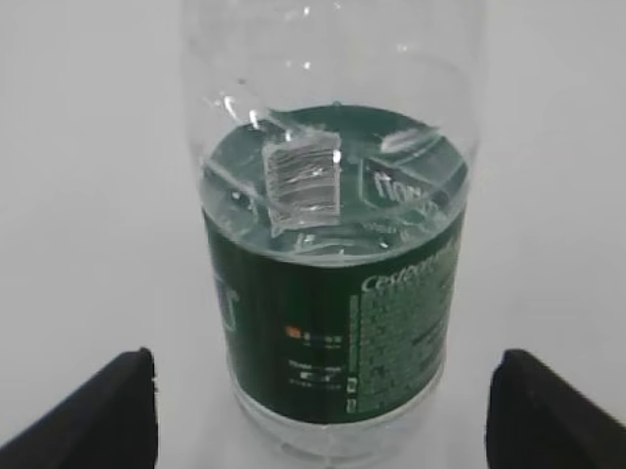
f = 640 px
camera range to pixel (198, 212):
25.6 cm
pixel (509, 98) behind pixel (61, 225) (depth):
6.5 cm
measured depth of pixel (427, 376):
16.1 cm
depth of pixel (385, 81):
33.0 cm
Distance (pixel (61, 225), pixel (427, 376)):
15.9 cm
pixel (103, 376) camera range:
10.4 cm
